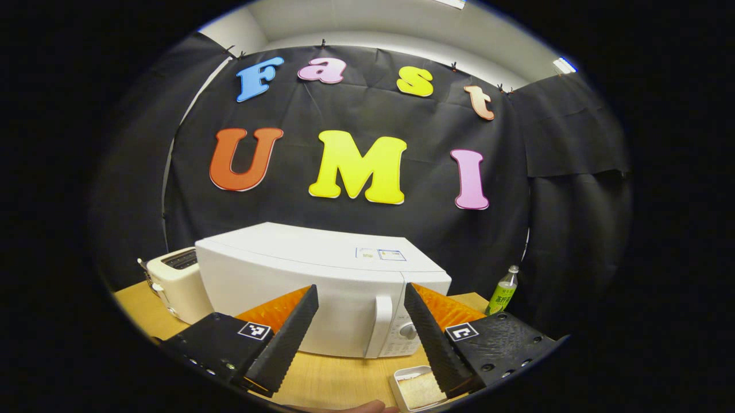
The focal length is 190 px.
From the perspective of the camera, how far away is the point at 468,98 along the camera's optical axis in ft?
2.119

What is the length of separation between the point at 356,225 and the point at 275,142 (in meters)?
0.459

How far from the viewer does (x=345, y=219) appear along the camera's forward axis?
24.63 inches

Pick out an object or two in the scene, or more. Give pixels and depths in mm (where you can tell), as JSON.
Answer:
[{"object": "white microwave oven", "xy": [287, 275], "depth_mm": 198}, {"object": "white dish", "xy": [416, 389]}, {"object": "cream toaster", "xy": [172, 279]}]

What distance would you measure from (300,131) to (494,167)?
819 millimetres

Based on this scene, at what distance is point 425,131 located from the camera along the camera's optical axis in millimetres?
647

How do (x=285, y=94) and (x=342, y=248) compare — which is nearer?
(x=342, y=248)

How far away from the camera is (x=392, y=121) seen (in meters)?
0.645

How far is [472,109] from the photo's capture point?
0.648 meters

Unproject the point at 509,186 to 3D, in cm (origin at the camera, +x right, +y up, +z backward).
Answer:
(65.2, 11.9, -63.9)

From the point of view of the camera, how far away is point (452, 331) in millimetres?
65

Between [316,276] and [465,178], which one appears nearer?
[316,276]

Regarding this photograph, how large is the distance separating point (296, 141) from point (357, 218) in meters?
0.387

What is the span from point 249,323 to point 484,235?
0.793 metres

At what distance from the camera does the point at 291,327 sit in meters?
0.082

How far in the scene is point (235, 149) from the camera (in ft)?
1.765

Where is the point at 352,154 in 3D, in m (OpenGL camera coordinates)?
(-0.046, 0.222, -0.629)

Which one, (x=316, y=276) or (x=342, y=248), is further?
(x=342, y=248)
